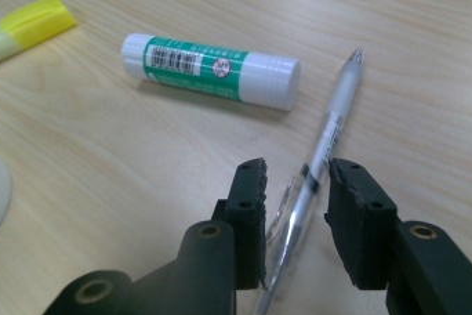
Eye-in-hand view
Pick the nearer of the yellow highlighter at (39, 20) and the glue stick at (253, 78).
Comparing the yellow highlighter at (39, 20) with the glue stick at (253, 78), the nearer to the camera is the glue stick.
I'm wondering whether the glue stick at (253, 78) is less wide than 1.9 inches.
Yes.
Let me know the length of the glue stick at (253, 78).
The physical length of the glue stick at (253, 78) comes to roughly 3.8 inches.
